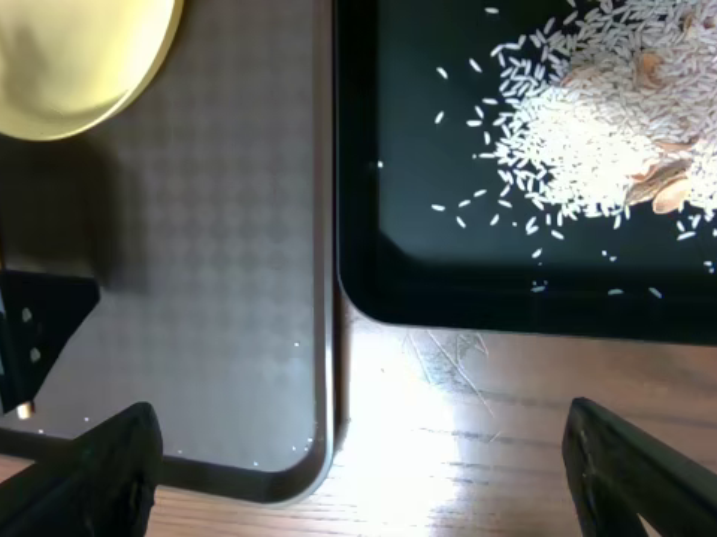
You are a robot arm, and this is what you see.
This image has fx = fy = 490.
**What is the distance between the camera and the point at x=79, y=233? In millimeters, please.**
296 mm.

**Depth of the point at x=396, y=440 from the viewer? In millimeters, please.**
272 mm.

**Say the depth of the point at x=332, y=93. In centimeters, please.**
23 cm.

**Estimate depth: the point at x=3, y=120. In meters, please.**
0.29 m.

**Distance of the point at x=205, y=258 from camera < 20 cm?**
No.

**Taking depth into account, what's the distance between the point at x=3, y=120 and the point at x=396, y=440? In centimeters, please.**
30 cm.

